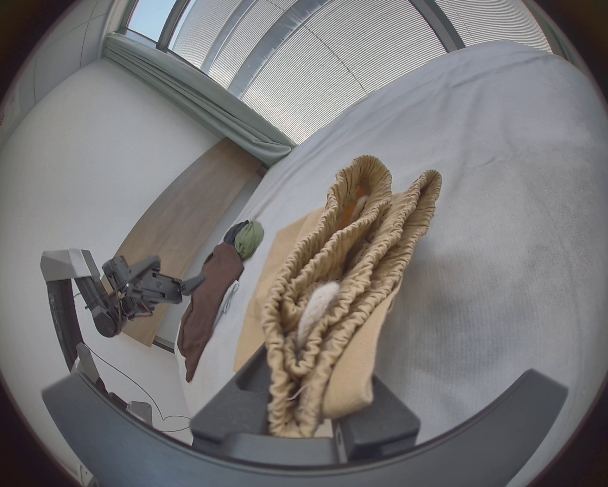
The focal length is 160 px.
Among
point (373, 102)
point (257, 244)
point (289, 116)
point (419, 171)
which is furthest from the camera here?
point (289, 116)

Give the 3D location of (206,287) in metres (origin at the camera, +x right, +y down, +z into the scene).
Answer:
(-0.280, 0.126, 0.426)

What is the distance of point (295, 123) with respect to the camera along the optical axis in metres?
1.04

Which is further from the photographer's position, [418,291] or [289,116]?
[289,116]

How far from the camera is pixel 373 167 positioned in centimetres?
10.4

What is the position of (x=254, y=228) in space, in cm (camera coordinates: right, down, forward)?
(-14.6, -4.6, 47.7)

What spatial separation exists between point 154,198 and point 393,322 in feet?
3.92

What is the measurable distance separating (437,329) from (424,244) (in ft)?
0.23

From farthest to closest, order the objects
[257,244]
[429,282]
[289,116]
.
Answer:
[289,116], [257,244], [429,282]

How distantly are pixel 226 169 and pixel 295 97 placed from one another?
70.8 centimetres

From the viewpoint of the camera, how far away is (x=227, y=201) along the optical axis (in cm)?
104.6

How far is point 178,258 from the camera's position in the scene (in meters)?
0.77

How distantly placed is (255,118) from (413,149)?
3.966 feet

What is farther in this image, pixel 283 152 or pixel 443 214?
pixel 283 152

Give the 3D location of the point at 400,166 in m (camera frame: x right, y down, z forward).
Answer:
(0.137, -0.109, 0.198)

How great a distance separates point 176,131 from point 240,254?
1.23 m

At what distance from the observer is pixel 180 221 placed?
81.8cm

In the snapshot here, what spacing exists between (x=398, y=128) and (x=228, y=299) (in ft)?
1.78

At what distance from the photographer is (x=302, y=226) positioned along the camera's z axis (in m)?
0.24

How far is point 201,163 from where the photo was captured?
96.9 cm

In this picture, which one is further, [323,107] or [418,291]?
[323,107]

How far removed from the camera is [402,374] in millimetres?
83

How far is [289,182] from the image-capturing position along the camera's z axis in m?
0.56
